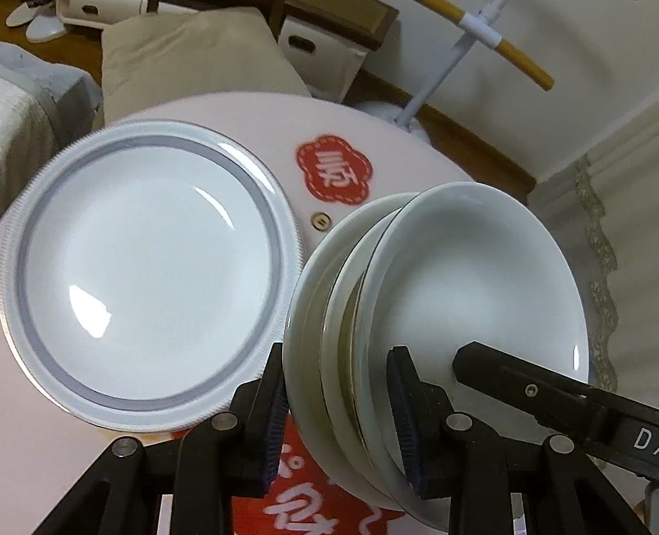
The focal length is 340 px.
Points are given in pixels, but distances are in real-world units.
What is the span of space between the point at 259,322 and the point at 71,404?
0.503 ft

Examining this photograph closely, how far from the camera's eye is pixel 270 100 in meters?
0.35

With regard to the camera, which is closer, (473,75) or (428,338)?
(428,338)

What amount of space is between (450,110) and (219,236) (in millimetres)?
1350

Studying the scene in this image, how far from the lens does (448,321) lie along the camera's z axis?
0.524ft

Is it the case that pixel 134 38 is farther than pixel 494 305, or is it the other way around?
pixel 134 38

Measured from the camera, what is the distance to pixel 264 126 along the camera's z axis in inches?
13.40

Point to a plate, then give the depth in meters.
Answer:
[148, 279], 0.242 meters

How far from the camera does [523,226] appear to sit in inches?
5.82

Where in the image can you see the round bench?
(393, 157)

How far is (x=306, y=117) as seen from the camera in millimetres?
364

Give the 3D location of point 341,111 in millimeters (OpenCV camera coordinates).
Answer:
(13, -188, 385)

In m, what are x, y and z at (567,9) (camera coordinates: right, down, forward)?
(0.790, -0.862, 0.686)

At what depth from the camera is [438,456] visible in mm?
72

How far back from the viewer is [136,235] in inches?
9.67

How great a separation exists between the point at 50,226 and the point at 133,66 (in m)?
0.64

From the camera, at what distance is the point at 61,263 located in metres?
0.21

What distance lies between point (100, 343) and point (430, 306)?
22.7cm

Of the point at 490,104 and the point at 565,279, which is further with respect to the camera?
the point at 490,104
